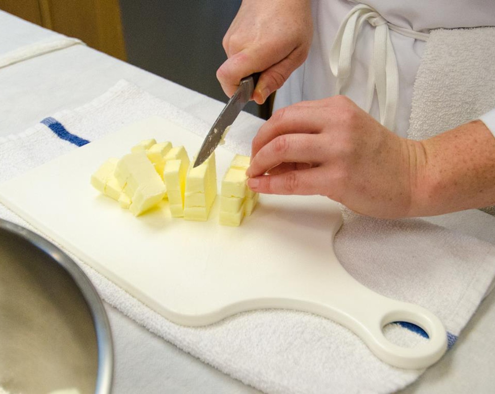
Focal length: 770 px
From where this photo was taken, how far away is the knife at (227,117) (cm)? A rough figure will do.
Answer:
60 centimeters or so.
In terms of depth, which comes first from the camera: the surface at (395,151) or the surface at (353,67)?
Answer:
The surface at (395,151), it seems.
The knife at (227,117) from the surface at (353,67), distance (cm)? A rough figure will do.
Answer:
I'd say 17 centimeters.
Tell me the distance from the viewpoint to the surface at (187,328). Report lengths in cm. A rough figure will do.
Answer:
52 centimeters or so.
Please tell me the depth of the surface at (115,300) as seen from the camera. Report lengths in cm. A rough figure will do.
Answer:
It's about 54 centimeters away.
How far are the surface at (115,300) and the surface at (187,328) from each other (cm)? A rough figure will do.
Answer:
Roughly 6 centimeters in a straight line.
